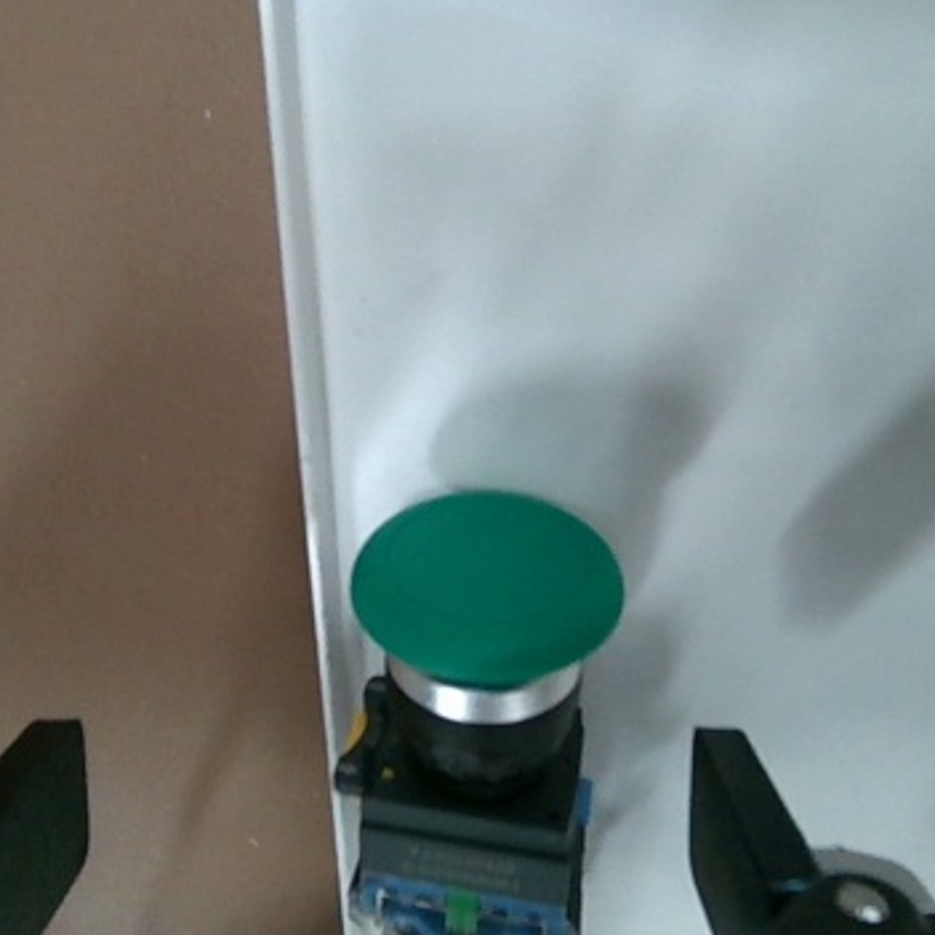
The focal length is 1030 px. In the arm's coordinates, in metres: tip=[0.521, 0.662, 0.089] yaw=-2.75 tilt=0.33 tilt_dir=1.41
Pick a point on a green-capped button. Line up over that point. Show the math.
Green-capped button: at (486, 587)
Spot straight below the gripper: (422, 672)
Error right in the picture ~ 0.009 m
Error up in the picture ~ 0.008 m
Picture right, in the arm's axes = (cos(yaw), sin(yaw)) = (cos(-2.75), sin(-2.75)) = (-0.924, -0.382)
Picture up, in the arm's axes = (-sin(yaw), cos(yaw)) = (0.382, -0.924)
Move = error right * picture right + error up * picture up = 0.009 * (-0.924, -0.382) + 0.008 * (0.382, -0.924) = (-0.005, -0.011) m
Goal = tip + move = (0.521, 0.662) + (-0.005, -0.011) = (0.516, 0.651) m
Length of the move = sqrt((-0.005)**2 + (-0.011)**2) = 0.012 m
Lined up before moving (within 0.02 m)? 0.012 < 0.02, so yes
